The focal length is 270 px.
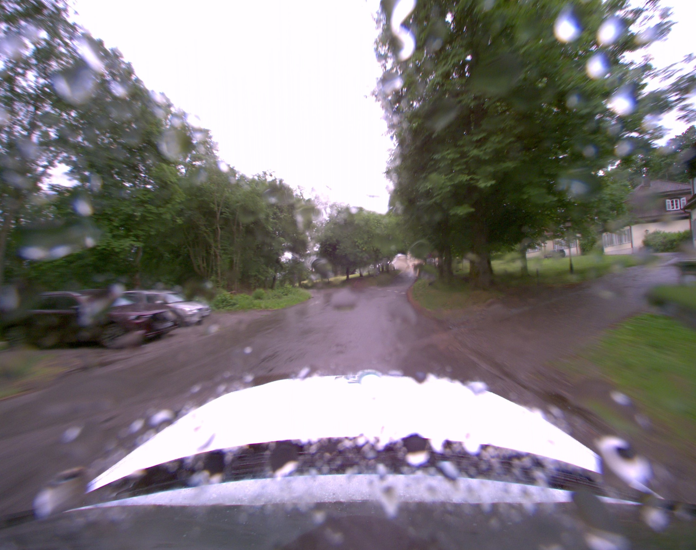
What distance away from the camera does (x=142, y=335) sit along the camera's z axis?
804 cm

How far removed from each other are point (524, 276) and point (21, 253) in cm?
4193

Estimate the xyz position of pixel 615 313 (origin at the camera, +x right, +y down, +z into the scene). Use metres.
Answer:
(6.37, 0.90, 6.23)

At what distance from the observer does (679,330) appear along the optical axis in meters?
4.58

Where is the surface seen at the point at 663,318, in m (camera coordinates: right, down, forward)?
(6.37, 0.86, 5.28)

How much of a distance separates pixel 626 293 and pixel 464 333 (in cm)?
589

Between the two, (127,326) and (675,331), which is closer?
(675,331)

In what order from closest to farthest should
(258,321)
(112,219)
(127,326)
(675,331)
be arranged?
1. (675,331)
2. (127,326)
3. (258,321)
4. (112,219)

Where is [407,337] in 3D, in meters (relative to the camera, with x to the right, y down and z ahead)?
(1.51, 1.56, 6.74)

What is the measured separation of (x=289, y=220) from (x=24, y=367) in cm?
2837

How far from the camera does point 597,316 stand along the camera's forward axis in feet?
20.6

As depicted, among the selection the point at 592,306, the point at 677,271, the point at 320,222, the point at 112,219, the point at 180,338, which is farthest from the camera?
the point at 320,222

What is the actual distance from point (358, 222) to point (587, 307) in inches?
1602

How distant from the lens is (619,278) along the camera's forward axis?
10983 mm

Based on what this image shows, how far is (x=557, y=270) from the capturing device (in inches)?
787

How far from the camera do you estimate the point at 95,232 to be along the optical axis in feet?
59.6

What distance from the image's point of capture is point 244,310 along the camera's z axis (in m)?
16.9

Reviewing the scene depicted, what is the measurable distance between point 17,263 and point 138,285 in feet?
46.1

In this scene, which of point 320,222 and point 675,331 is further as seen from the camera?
point 320,222

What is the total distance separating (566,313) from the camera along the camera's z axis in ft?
22.9

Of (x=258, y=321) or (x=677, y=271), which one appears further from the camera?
(x=258, y=321)

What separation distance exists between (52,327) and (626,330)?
14.5m

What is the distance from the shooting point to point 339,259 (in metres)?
45.7
